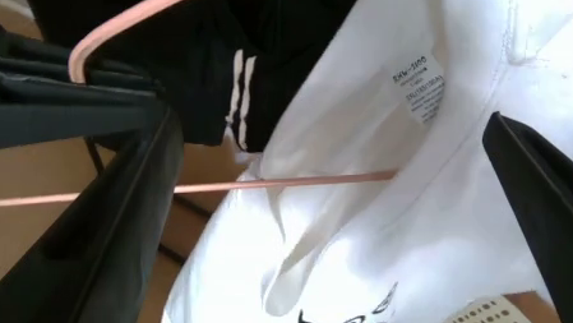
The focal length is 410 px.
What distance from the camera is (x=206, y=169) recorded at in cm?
143.2

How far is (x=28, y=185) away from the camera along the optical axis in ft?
4.397

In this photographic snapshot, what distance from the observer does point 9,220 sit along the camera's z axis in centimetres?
126.9

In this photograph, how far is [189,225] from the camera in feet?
4.259

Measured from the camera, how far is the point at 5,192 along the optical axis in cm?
131.1

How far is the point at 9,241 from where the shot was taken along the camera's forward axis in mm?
1234

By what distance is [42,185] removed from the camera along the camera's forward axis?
134.9 centimetres

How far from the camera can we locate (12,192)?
4.310 ft
